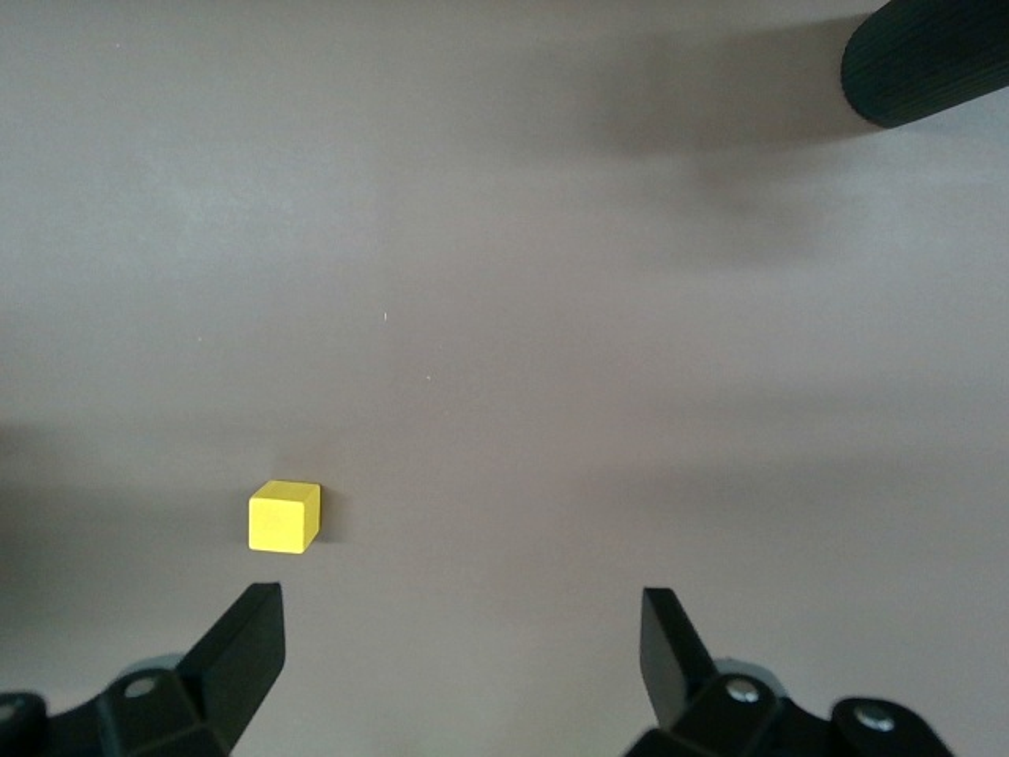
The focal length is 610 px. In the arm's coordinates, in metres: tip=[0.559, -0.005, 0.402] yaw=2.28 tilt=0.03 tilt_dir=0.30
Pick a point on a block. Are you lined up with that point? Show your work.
Block: at (286, 508)
Going straight down, the gripper lands at: (498, 381)
Gap right in the image: about -0.186 m
Gap up in the image: about -0.104 m
Image right, in the arm's axes = (cos(yaw), sin(yaw)) = (cos(2.28), sin(2.28)) = (-0.651, 0.759)
Image up, in the arm's axes = (-sin(yaw), cos(yaw)) = (-0.759, -0.651)
Move = gap right * image right + gap up * image up = -0.186 * (-0.651, 0.759) + (-0.104) * (-0.759, -0.651) = (0.200, -0.073) m
Target = tip + move = (0.559, -0.005) + (0.200, -0.073) = (0.759, -0.078) m
Distance to move = sqrt(0.200^2 + (-0.073)^2) = 0.213 m
Lined up (within 0.02 m)? 0.213 >= 0.02, so no
